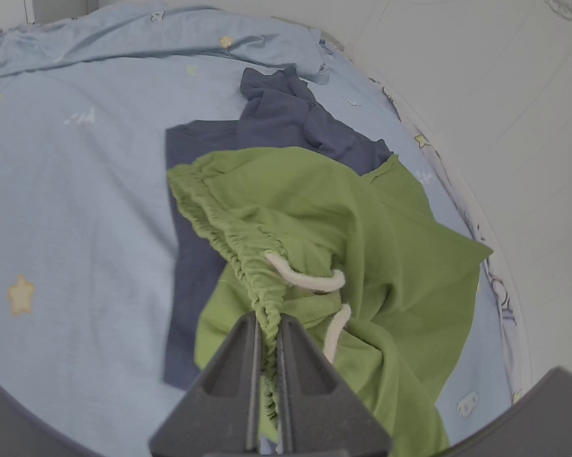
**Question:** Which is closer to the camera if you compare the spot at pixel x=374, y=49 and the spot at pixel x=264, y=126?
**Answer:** The spot at pixel x=264, y=126.

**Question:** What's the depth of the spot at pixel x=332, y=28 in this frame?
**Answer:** About 0.972 metres.

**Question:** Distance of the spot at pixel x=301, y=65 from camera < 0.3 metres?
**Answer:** Nope.

